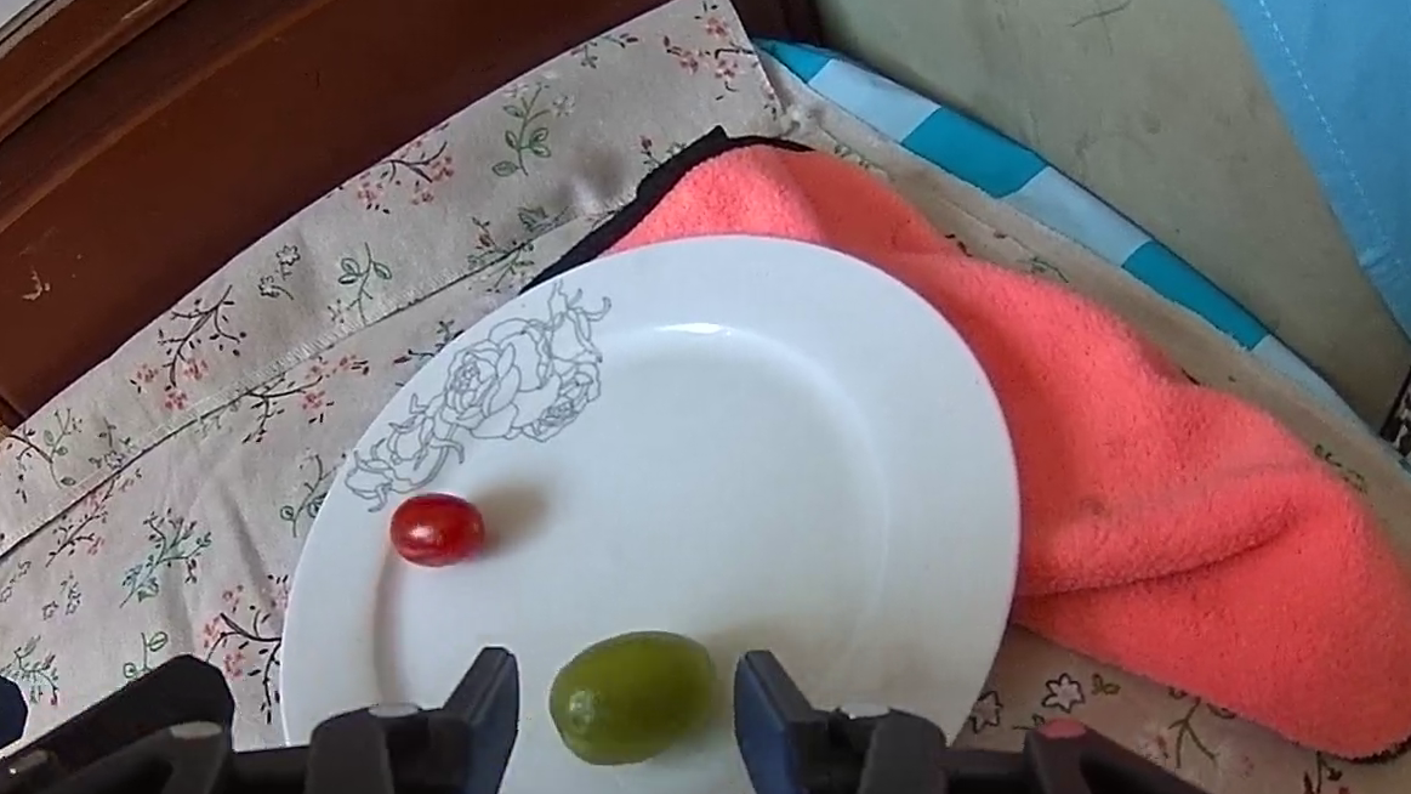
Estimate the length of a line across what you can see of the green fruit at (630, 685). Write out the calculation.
Actual size ≈ 2.6 cm
Endpoints: (615, 638), (654, 755)
Size in the image = √((654 − 615)² + (755 − 638)²) = 123 px
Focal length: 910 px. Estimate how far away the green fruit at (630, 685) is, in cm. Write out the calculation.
Distance from the camera = focal length × actual size / size in the image = 910 × 2.6 / 123 = 19.2 cm
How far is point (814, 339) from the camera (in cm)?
23.4
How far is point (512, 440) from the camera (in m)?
0.271
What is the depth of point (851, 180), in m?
0.278
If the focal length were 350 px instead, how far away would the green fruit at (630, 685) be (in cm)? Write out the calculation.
Distance from the camera = focal length × actual size / size in the image = 350 × 2.6 / 123 = 7.4 cm
